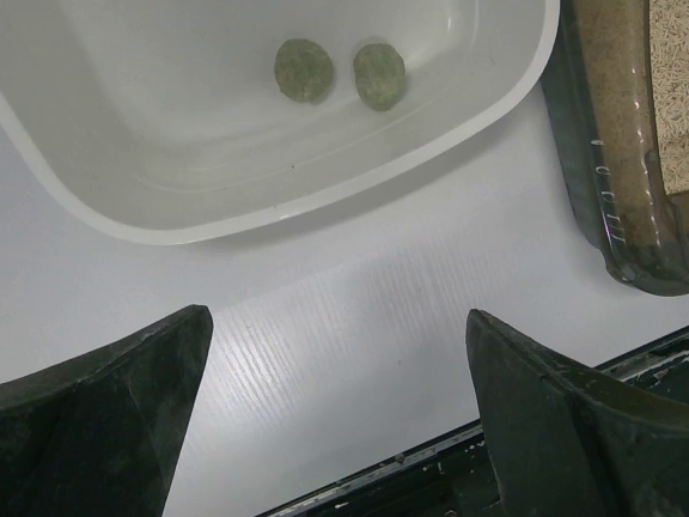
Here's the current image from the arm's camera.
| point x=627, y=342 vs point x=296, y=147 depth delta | 88 mm. |
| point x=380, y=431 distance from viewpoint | 369 mm. |
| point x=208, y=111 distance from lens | 294 mm. |
